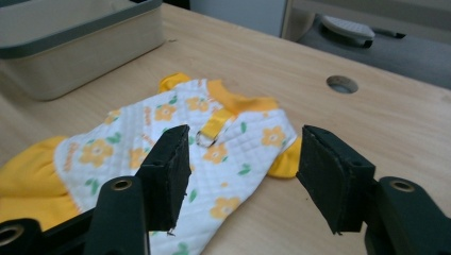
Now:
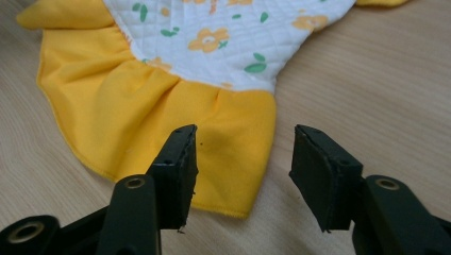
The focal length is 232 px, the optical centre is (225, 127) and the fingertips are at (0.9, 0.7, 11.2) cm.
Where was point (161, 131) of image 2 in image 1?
out of view
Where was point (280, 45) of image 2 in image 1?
[199, 234]
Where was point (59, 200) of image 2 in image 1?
out of view
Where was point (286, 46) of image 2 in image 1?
[204, 235]
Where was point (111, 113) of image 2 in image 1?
out of view
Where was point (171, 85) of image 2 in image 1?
out of view
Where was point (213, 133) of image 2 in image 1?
out of view
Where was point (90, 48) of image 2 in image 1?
[43, 216]
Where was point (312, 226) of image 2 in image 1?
out of view
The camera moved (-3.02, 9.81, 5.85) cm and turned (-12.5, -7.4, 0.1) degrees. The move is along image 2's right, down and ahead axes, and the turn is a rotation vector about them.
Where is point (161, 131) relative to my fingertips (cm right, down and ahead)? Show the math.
In image 1: out of view, so can't triangulate
Estimated depth ≈ 13.9 cm
Right of the camera = (x - centre x) × depth / focal length = (161 - 225) × 13.9 / 232 = -3.8 cm
Down from the camera = (y - centre y) × depth / focal length = (131 - 127) × 13.9 / 232 = 0.2 cm
Offset = (right, down, depth) - fingertips = (-3.8, 0.2, 13.9) - (0.9, 0.7, 11.2) = (-4.7, -0.5, 2.7) cm
Between the fingers? no
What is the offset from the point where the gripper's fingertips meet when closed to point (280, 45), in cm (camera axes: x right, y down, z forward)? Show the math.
In image 1: (199, 234)
Lens distortion: small
Without the rotation = (199, 234) rotated by (12.5, 7.4, -0.1) degrees = (230, 177)
Parallax in y = 177 - 45 = 132 px
Pixels from centre = 177 - 127 = 50 px
Depth = (focal length × move down - pixels from centre × move ahead) / parallax = (232 × 9.81 - 50 × 5.85) / 132 = (2275.92 - 292.5) / 132 = 1983.42 / 132 = 15.0 cm
Right of the camera = (x - centre x) × depth / focal length = (280 - 225) × 15.0 / 232 = 3.6 cm
Down from the camera = (y - centre y) × depth / focal length = (45 - 127) × 15.0 / 232 = -5.3 cm
Offset = (right, down, depth) - fingertips = (3.6, -5.3, 15.0) - (0.9, 0.7, 11.2) = (2.7, -6.0, 3.8) cm
Between the fingers? no
